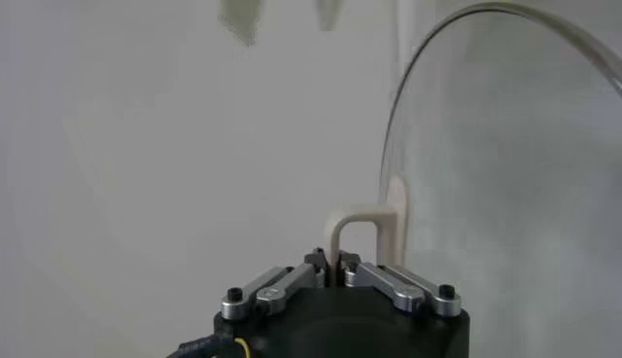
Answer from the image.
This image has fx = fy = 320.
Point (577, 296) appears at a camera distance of 18 centimetres.
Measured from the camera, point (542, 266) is 21 centimetres away.
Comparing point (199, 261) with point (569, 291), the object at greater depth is point (199, 261).
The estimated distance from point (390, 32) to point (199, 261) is 48 centimetres.
